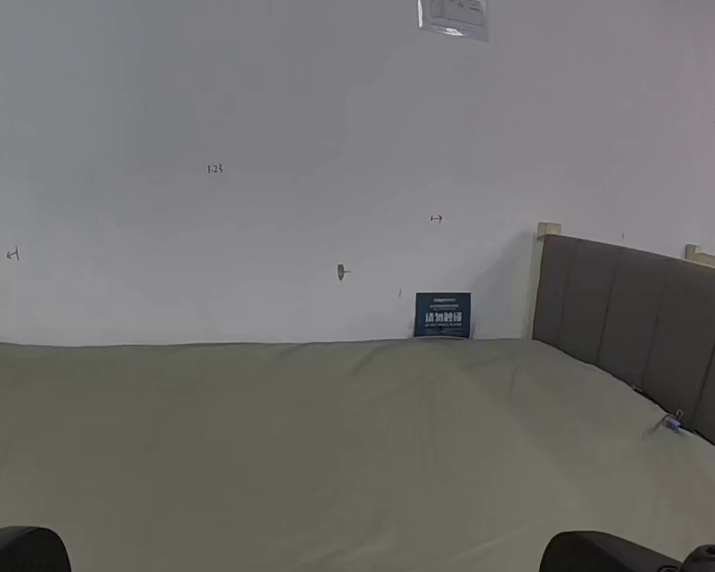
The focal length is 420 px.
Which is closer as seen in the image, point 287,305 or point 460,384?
point 460,384

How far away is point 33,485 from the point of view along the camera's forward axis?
398mm

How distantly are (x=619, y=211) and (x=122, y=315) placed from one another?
1.64 meters

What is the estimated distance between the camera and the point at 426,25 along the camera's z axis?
1.06 metres

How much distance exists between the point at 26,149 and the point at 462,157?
4.091 ft

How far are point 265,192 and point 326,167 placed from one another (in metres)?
0.17

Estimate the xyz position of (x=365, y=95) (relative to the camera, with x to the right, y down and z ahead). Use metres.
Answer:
(0.032, -0.518, 1.071)

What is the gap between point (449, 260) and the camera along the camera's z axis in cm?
120.3

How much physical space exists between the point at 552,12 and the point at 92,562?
1730 millimetres

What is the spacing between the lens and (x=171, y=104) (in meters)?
0.97

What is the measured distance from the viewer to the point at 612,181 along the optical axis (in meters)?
1.27

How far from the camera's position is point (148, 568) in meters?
0.32

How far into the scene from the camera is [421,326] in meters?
1.22

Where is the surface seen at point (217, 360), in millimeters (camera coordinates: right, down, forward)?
(-327, 173, 928)

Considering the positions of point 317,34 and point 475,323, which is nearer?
point 317,34

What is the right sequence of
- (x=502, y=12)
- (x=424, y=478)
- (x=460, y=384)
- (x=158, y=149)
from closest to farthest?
1. (x=424, y=478)
2. (x=460, y=384)
3. (x=158, y=149)
4. (x=502, y=12)

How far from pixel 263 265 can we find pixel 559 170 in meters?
0.96

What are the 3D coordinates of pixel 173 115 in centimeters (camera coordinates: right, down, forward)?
(-47.1, -46.3, 97.7)

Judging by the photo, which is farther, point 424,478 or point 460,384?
point 460,384

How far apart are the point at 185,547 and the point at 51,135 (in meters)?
1.11

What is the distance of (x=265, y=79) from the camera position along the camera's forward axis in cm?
101.1

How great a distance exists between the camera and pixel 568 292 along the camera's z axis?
1.01 metres

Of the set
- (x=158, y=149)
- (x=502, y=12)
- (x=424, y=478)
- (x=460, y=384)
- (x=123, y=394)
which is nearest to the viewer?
(x=424, y=478)
